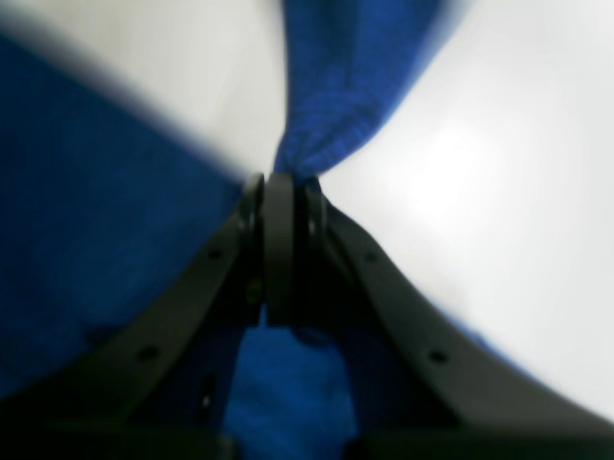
Prompt: I'd like the distance from the camera to the t-shirt at (341, 83).
Response: 0.133 metres

Prompt: Give the depth of pixel (175, 85) relative to the camera.
Response: 0.159 metres

Prompt: distance camera pixel (588, 77)
Response: 0.137 metres

Prompt: What's the distance from my viewpoint to pixel (584, 157)?
Response: 0.142 metres

